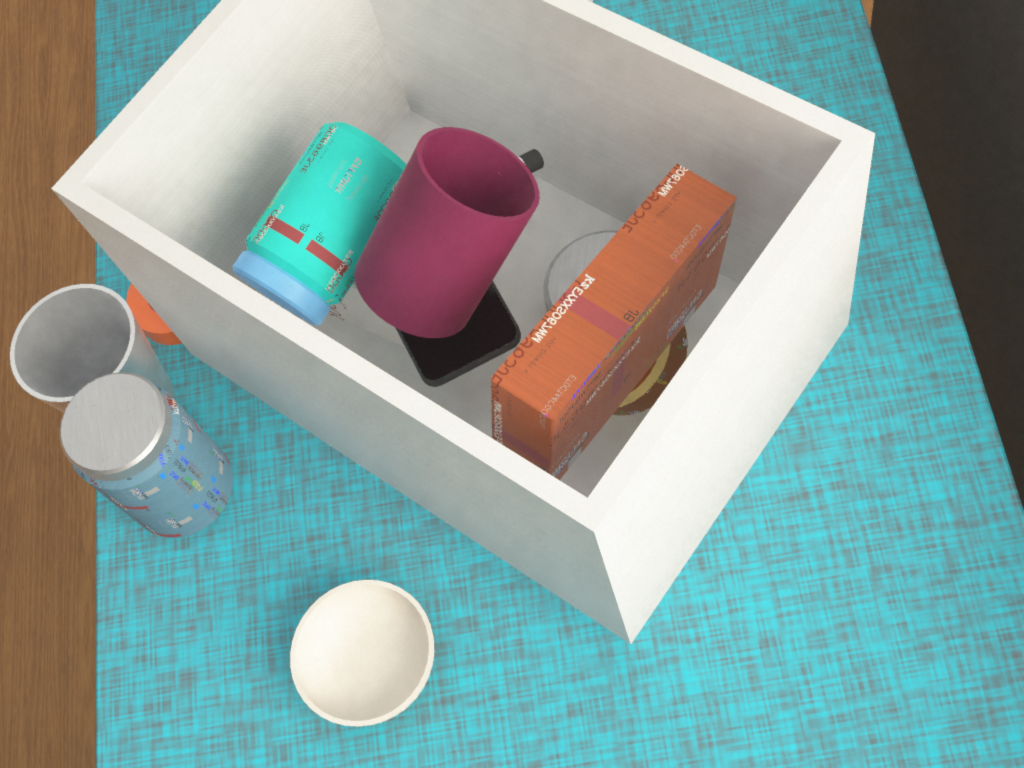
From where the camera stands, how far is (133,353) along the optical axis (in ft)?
2.876

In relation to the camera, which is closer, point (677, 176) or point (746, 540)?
point (677, 176)

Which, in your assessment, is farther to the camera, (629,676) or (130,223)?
(629,676)

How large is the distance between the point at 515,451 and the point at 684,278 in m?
0.135

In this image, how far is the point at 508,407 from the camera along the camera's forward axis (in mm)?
716

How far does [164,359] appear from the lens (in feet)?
3.225

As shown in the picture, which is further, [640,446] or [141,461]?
[141,461]

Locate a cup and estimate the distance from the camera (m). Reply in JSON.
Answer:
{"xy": [80, 344], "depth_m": 0.941}

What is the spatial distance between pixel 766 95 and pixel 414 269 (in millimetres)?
215

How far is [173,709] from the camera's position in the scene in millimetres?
873

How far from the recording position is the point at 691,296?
80.1cm

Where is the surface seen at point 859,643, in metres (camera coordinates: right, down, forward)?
(0.209, 0.156, 0.822)

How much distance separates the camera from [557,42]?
2.670ft

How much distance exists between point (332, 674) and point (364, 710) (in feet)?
0.110

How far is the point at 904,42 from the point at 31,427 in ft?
4.046

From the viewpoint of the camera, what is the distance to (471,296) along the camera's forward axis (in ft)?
2.589

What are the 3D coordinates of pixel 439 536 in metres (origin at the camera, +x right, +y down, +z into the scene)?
(-0.047, 0.100, 0.893)

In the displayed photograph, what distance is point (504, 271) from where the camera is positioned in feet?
3.166
